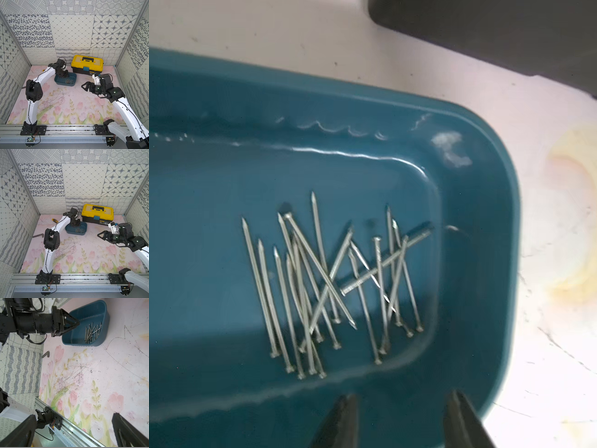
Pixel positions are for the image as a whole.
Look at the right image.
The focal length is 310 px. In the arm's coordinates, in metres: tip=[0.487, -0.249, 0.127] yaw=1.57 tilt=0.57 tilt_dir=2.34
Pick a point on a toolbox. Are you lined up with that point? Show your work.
Toolbox: pixel (515, 27)
Spot straight below the gripper: (331, 312)
Offset right in the picture ~ 0.089 m
Offset up in the picture ~ 0.147 m
Picture right, in the arm's axes = (cos(yaw), sin(yaw)) = (cos(1.57), sin(1.57)) = (0.001, 1.000)
Picture up, in the arm's axes = (-sin(yaw), cos(yaw)) = (-1.000, 0.001)
Move = offset right * picture right + offset up * picture up = 0.089 * (0.001, 1.000) + 0.147 * (-1.000, 0.001) = (-0.147, 0.089) m
Goal = tip + move = (0.487, -0.249) + (-0.147, 0.089) = (0.340, -0.160) m
Distance to move = sqrt((-0.147)**2 + 0.089**2) = 0.172 m
Lined up (within 0.02 m)? 0.172 >= 0.02, so no
